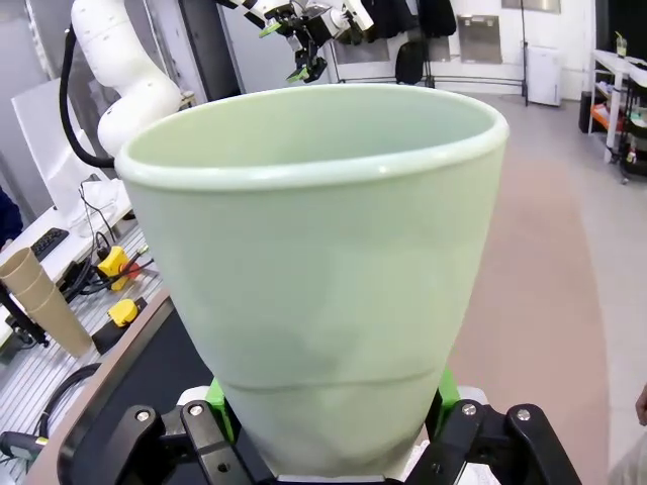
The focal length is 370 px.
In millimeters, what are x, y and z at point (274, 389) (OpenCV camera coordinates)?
(-12, 32, 83)

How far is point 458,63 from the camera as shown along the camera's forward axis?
3141 millimetres

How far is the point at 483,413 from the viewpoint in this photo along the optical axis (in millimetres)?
99

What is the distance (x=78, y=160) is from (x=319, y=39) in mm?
843

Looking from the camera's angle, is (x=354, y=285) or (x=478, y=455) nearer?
(x=354, y=285)

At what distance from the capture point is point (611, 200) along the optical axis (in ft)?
5.639

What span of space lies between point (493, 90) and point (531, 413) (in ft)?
12.791

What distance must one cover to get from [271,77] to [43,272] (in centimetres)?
386.9

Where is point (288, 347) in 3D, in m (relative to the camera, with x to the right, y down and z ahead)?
(-0.007, 0.018, 0.072)

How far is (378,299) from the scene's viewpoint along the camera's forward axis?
0.215 feet

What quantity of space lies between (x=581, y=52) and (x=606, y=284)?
267.0 centimetres

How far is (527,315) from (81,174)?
1.171 m

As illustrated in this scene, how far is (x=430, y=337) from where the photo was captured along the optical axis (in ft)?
0.257

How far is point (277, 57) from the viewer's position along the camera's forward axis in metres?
3.636

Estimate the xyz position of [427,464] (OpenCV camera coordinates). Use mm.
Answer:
(26, 53, 81)

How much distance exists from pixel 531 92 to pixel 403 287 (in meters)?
3.737

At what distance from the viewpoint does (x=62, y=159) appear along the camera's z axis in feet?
2.797

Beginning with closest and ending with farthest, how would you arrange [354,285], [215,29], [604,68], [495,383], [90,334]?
[354,285], [495,383], [90,334], [604,68], [215,29]

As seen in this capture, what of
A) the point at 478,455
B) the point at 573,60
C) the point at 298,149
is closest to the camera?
the point at 478,455

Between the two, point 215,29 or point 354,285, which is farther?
point 215,29

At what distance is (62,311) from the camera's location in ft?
1.923

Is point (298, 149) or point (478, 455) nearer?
point (478, 455)

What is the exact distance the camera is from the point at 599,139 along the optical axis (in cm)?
225.6
